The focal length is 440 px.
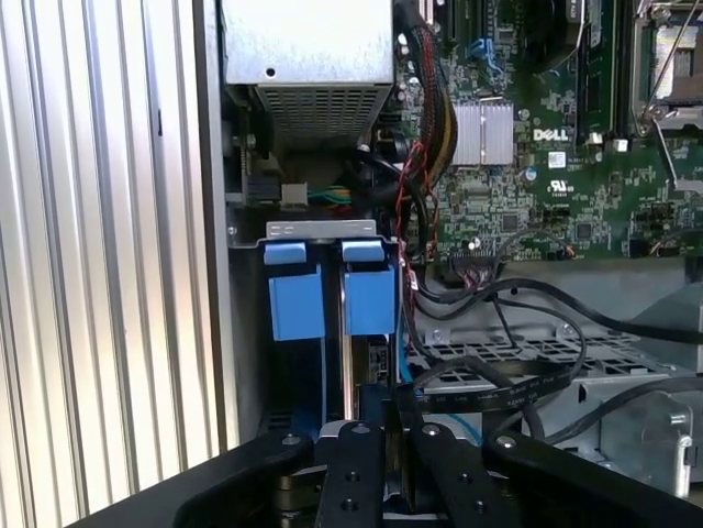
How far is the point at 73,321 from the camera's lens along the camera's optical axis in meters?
0.313

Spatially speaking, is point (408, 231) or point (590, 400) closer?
point (590, 400)

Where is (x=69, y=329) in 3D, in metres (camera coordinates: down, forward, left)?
(0.043, 0.314, 0.205)

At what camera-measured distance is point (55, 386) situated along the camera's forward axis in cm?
31.6

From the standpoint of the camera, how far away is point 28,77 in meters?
0.295

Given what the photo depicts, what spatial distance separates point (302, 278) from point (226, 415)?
6.0 cm

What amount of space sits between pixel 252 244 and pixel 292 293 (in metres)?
0.025

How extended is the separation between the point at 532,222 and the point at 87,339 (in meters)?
0.339

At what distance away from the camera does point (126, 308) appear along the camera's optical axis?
31.7 cm

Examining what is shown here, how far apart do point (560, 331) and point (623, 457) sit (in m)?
0.121

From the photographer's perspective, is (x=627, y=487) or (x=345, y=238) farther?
(x=345, y=238)

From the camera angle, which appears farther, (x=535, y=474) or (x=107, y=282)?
(x=107, y=282)

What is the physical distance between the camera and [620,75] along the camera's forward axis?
0.304 m

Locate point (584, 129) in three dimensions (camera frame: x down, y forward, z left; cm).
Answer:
(-10.1, 31.0, -16.8)

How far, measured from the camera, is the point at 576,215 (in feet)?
1.069

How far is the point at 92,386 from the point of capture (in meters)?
0.319

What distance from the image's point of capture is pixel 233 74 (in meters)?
0.157

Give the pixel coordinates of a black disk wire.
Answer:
(516, 387)
